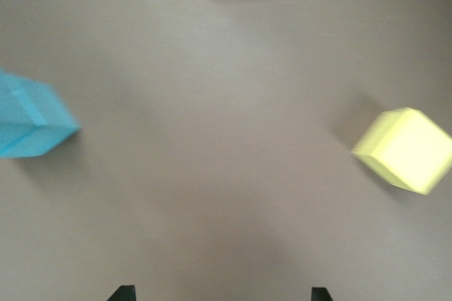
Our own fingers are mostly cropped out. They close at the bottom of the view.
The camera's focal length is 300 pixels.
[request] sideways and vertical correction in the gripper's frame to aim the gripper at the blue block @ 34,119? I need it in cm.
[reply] 19.0 centimetres left, then 10.9 centimetres up
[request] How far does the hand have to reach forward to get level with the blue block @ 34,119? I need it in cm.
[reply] 13.2 centimetres
